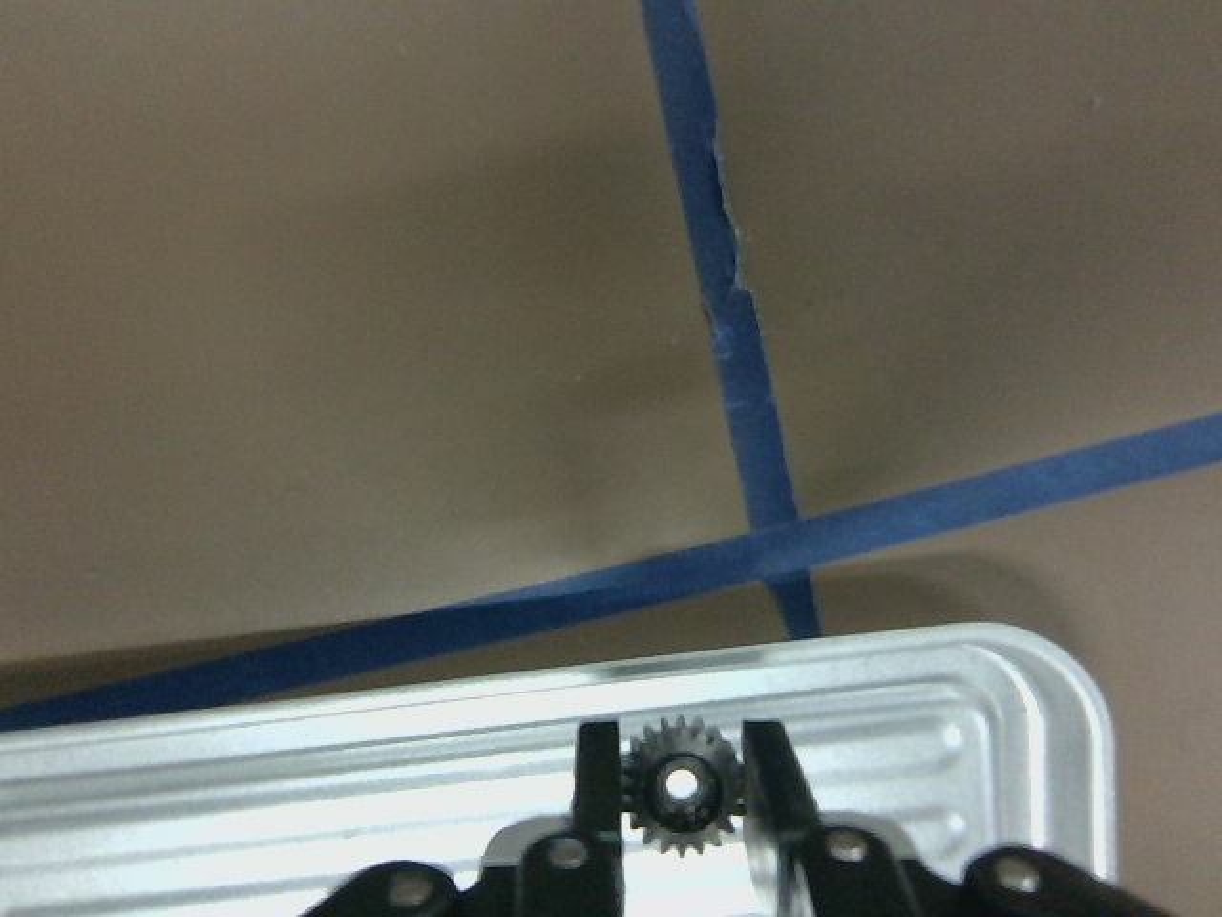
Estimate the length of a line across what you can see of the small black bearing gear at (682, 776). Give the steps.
Physical size ≈ 2.1 cm
Edge pixels: (679, 717), (686, 850)
Apparent size = √((686 − 679)² + (850 − 717)²) = 133 px
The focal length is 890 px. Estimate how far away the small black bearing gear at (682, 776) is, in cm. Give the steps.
Distance = focal length × physical size / apparent size = 890 × 2.1 / 133 = 14.1 cm
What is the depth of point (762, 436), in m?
0.182
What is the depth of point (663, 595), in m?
0.186
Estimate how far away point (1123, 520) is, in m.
0.185
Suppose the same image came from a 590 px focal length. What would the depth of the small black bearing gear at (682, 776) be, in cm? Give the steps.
Distance = focal length × physical size / apparent size = 590 × 2.1 / 133 = 9.3 cm
